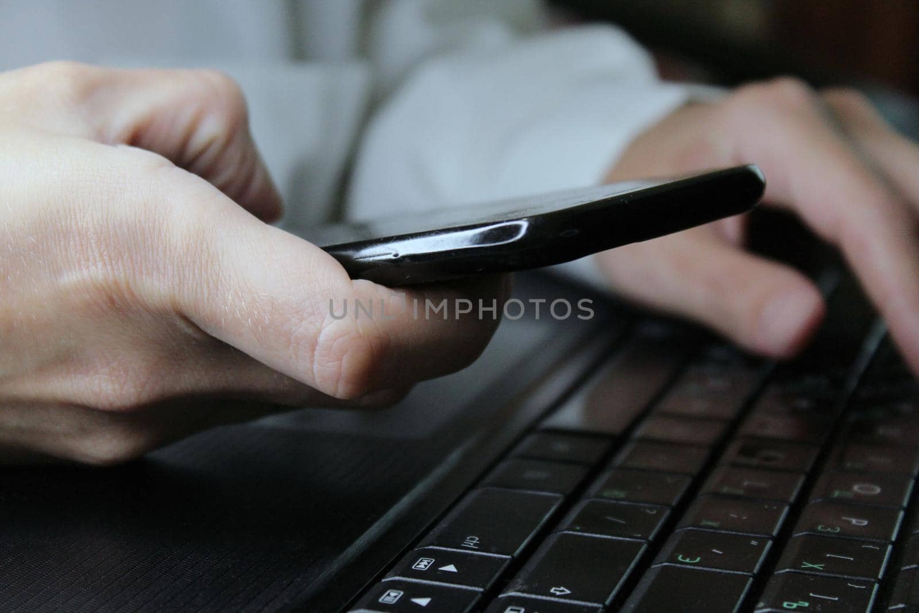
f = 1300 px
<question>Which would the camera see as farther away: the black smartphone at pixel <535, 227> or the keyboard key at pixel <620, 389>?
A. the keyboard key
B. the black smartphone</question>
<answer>A</answer>
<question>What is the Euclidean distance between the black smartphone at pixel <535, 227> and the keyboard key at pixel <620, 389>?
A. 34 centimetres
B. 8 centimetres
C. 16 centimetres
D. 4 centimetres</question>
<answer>C</answer>
